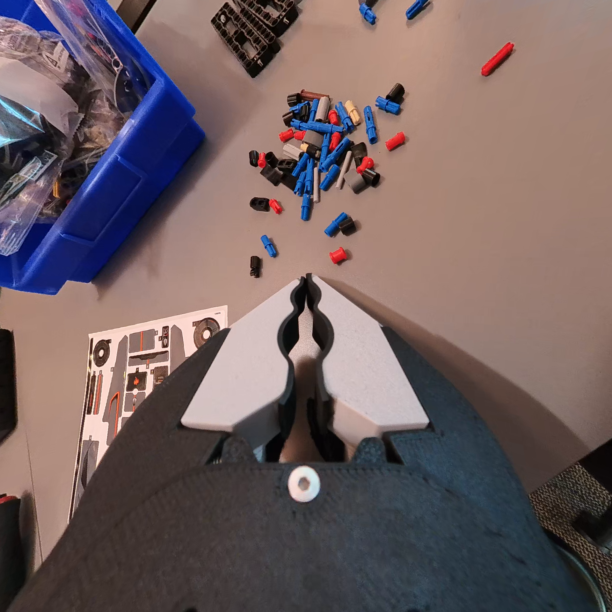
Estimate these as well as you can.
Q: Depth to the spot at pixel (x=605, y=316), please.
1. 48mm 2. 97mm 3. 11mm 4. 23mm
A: 2
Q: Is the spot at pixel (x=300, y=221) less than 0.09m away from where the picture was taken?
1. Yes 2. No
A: 2
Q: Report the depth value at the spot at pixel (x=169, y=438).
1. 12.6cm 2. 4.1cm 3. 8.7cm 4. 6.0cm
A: 4
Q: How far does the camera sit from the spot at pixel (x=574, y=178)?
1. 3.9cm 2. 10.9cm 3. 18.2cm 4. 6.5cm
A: 2
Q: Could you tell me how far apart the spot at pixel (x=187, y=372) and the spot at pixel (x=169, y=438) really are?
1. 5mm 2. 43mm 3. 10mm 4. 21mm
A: 4
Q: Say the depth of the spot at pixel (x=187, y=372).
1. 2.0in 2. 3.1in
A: 2
